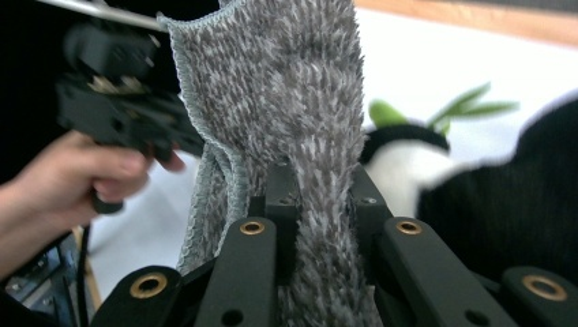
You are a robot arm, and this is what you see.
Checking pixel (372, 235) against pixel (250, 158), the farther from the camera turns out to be pixel (250, 158).
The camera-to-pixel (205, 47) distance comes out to 129 mm.
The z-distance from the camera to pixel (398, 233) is 70 mm.
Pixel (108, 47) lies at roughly 195 mm from the camera.
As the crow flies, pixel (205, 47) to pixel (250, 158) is 54 mm.
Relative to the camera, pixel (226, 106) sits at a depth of 128 mm.
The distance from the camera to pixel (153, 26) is 219 mm.
